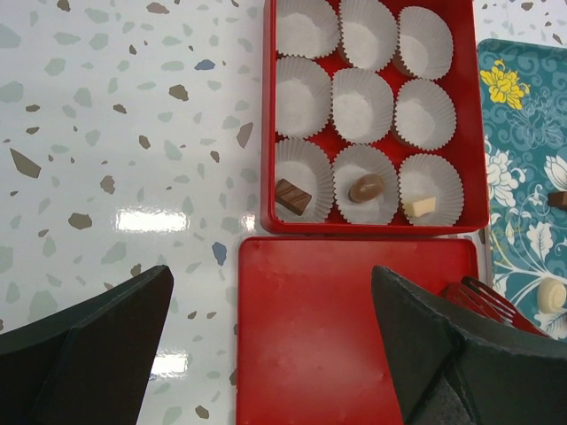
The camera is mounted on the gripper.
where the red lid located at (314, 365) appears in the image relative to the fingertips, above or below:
below
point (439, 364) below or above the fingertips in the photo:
below
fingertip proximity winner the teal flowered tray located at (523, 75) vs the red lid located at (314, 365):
red lid
